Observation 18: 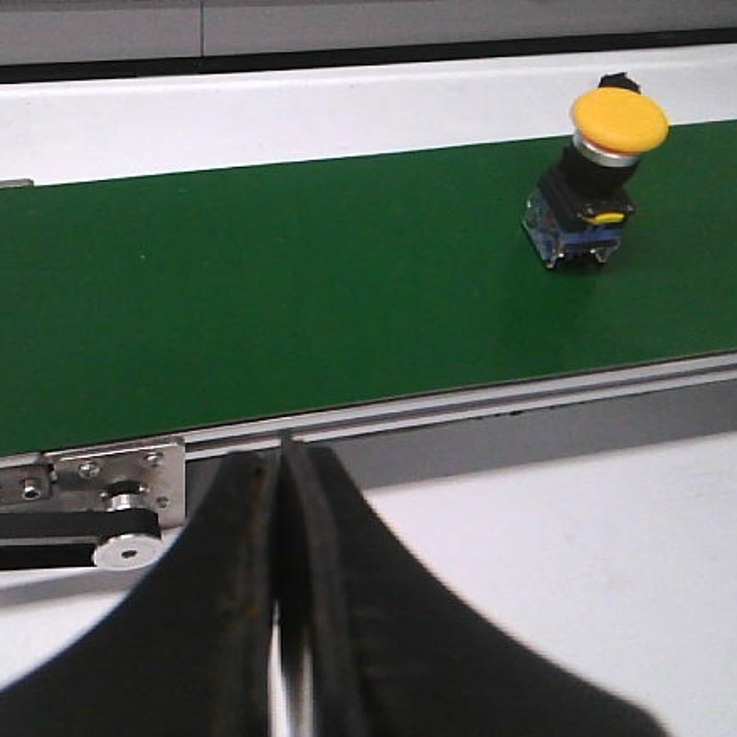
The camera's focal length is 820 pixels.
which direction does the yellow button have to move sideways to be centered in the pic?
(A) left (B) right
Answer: (A) left
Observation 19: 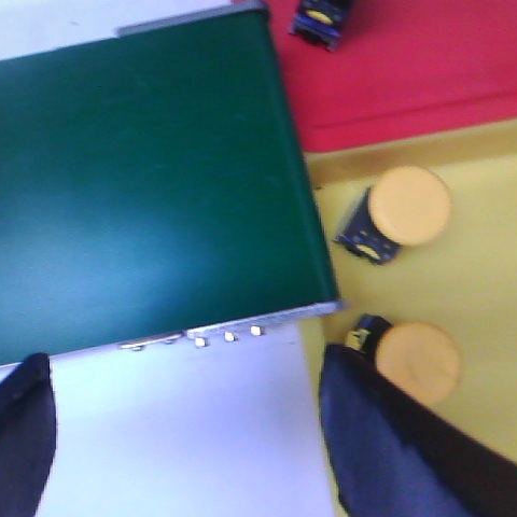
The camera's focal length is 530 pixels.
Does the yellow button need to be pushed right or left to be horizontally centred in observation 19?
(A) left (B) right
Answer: (A) left
